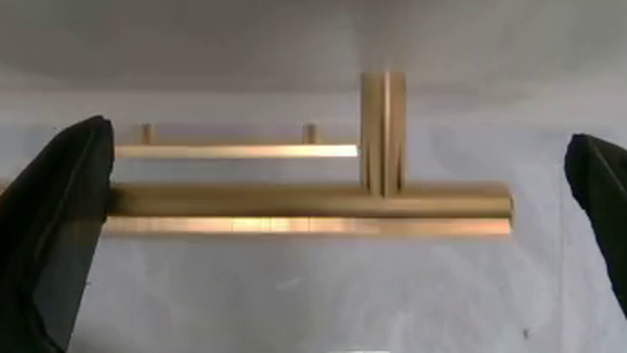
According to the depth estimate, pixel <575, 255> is 22 inches from the camera.
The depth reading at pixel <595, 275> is 22 inches.
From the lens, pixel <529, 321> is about 22 inches away.
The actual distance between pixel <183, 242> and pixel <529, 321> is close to 13 inches.
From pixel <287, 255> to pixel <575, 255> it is 10 inches.
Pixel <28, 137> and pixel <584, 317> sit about 21 inches from each other.
